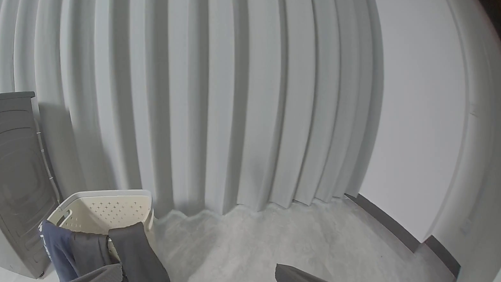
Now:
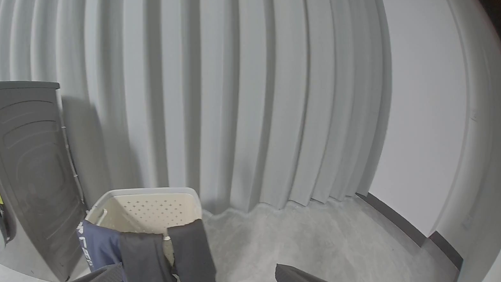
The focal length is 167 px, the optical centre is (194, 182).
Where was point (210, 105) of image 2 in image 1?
[177, 106]
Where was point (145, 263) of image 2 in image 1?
[92, 261]
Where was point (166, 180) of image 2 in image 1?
[139, 182]
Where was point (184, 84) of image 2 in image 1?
[147, 87]
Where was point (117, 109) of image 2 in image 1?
[89, 114]
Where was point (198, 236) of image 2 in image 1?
[139, 238]
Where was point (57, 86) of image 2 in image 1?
[32, 94]
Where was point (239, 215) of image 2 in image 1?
[214, 217]
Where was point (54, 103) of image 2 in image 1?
[29, 111]
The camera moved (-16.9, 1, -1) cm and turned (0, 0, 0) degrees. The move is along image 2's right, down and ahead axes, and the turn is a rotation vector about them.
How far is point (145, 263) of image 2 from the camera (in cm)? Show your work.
In image 1: (92, 261)
Lens distortion: too large to triangulate
Depth ≈ 44.1 cm
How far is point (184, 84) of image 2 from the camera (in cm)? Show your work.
In image 1: (147, 87)
Lens distortion: too large to triangulate
Depth ≈ 71.3 cm
